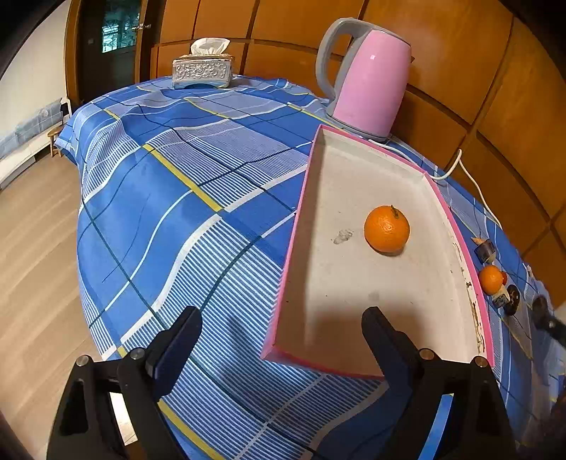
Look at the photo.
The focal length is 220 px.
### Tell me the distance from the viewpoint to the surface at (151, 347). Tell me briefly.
6.9 centimeters.

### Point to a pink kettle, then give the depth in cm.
(368, 78), 28.1 centimeters

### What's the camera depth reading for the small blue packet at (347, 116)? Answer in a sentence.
I don't see a small blue packet.

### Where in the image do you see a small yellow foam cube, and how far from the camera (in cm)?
I can't tell, because I don't see any small yellow foam cube.

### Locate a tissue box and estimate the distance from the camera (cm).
(203, 69), 41.2 centimeters

